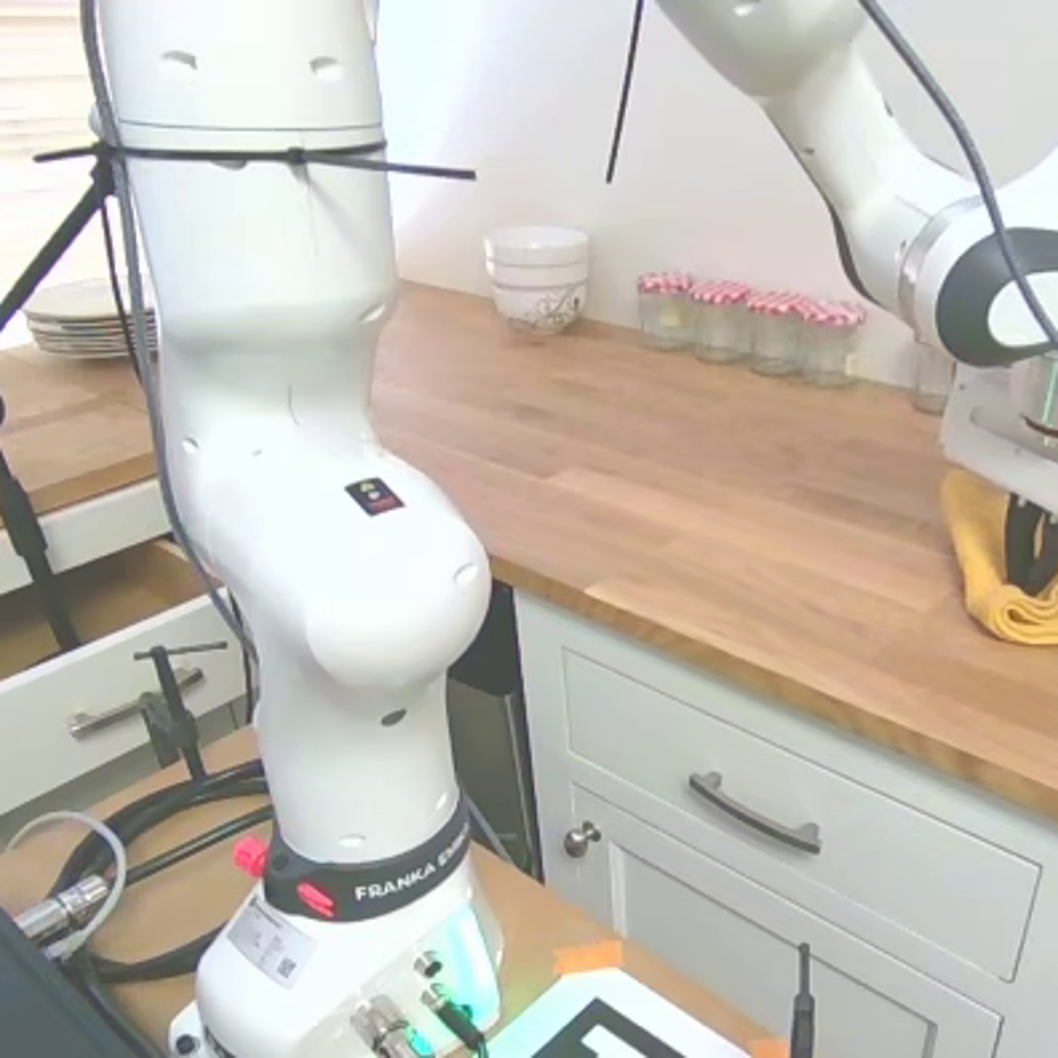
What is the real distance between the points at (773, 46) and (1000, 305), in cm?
20.3
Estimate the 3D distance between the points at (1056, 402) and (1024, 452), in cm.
7.2
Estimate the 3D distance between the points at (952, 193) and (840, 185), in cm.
7.1
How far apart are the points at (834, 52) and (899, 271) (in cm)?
16.4
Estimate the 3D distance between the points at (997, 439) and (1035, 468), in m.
0.038
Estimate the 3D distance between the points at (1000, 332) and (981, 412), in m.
0.168
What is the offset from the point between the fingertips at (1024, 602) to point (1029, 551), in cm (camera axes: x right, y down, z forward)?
-0.7, -3.8, -3.3
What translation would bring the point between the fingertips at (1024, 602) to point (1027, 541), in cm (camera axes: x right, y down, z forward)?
-1.2, -4.6, -4.1
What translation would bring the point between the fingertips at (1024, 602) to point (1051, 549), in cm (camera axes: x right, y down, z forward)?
0.0, -3.8, -5.8
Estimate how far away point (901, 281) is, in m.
0.655
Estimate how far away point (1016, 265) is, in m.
0.600
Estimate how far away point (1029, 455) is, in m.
0.759
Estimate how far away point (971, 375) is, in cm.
78.3
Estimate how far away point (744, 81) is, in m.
0.532
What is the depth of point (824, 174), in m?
0.665
